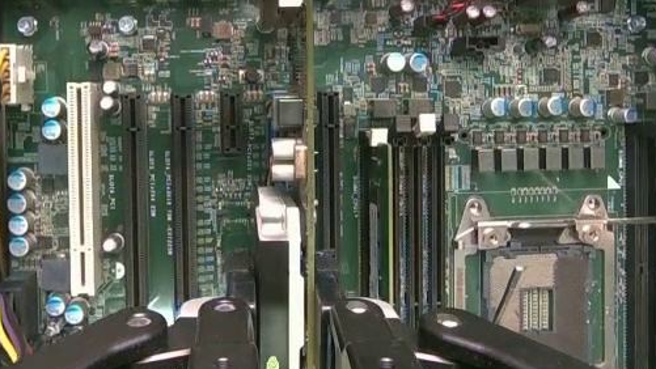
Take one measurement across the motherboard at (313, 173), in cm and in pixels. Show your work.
Actual size: about 27.6 cm
Edges: (9, 173), (630, 173)
Apparent size = 630 - 9 = 621 px
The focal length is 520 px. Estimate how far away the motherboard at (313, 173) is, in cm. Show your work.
Distance = focal length * actual size / apparent size = 520 * 27.6 / 621 = 23.1 cm
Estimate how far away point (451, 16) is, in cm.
20.8
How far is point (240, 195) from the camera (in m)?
0.225
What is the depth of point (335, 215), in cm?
22.4
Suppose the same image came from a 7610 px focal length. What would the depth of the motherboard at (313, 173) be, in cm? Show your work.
Distance = focal length * actual size / apparent size = 7610 * 27.6 / 621 = 338.2 cm
